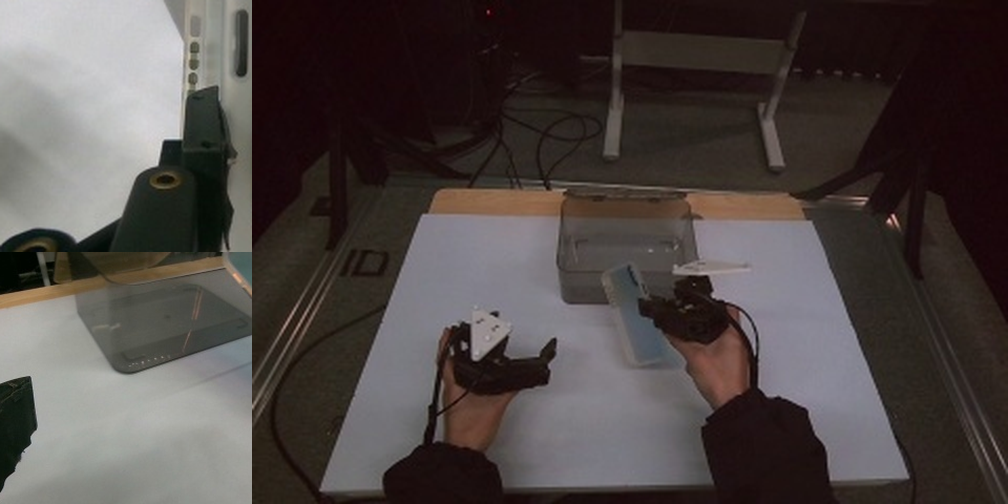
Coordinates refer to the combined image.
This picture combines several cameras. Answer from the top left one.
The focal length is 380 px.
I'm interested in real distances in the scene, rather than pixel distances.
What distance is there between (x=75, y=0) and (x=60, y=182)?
0.194 metres

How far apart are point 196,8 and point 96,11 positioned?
198mm

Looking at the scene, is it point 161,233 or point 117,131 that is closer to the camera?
point 161,233

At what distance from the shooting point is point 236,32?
8.1cm

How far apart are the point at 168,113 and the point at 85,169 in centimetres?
7.1

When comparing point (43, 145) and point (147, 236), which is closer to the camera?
point (147, 236)

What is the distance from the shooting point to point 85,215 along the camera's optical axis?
0.266m

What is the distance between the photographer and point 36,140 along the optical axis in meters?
0.319

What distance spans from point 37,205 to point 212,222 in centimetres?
22.7

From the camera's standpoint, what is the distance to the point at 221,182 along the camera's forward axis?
76 mm

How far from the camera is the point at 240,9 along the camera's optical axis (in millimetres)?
80

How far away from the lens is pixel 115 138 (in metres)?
0.287

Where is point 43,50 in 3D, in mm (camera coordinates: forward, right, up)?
(372, -75, 71)

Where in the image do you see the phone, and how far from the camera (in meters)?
(231, 29), 0.082 meters

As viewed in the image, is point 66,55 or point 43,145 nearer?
point 43,145

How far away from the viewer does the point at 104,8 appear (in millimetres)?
367

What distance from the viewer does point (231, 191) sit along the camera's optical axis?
8.3 cm

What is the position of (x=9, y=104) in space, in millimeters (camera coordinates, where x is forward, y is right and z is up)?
(353, -98, 19)
